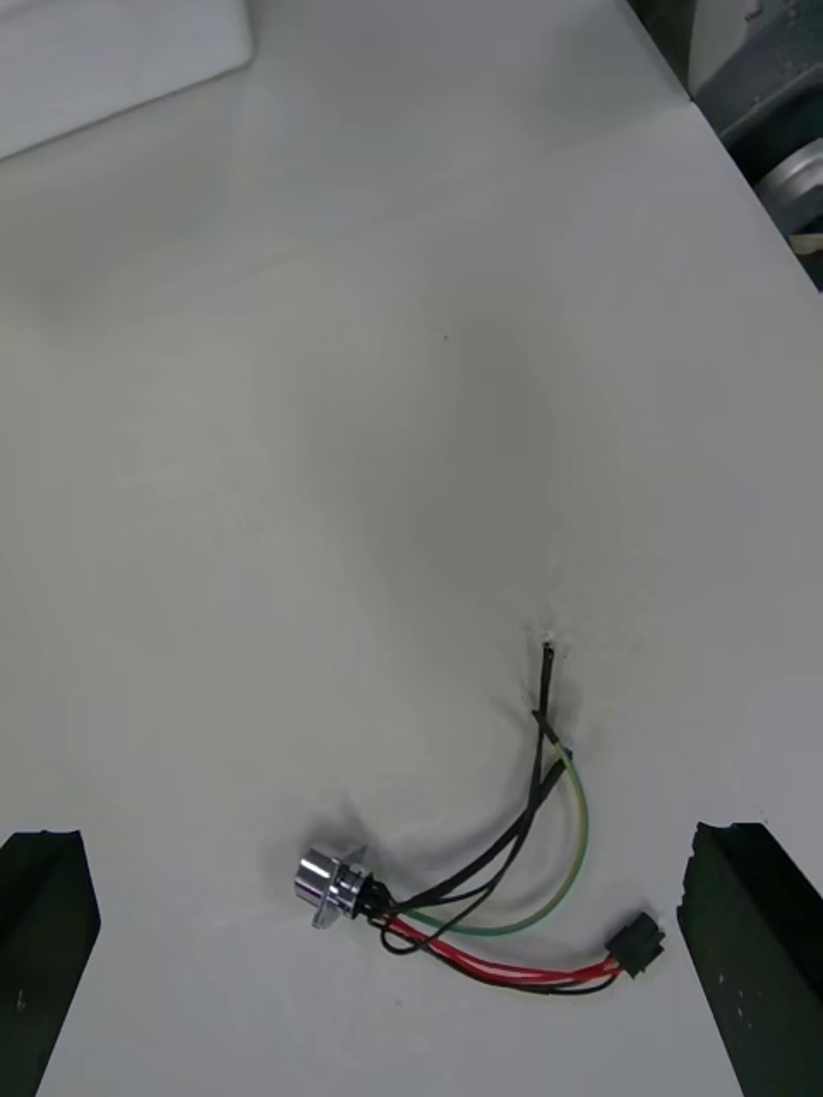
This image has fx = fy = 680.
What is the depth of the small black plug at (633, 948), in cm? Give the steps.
Actual size: about 2.5 cm
Edges: (617, 963), (657, 928)
Apparent size = sqrt((657 - 617)^2 + (963 - 928)^2) = 53 px
Distance from the camera = focal length * actual size / apparent size = 680 * 2.5 / 53 = 32.1 cm
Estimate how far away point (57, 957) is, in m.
0.092
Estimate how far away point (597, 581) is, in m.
0.352
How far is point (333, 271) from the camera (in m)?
0.390
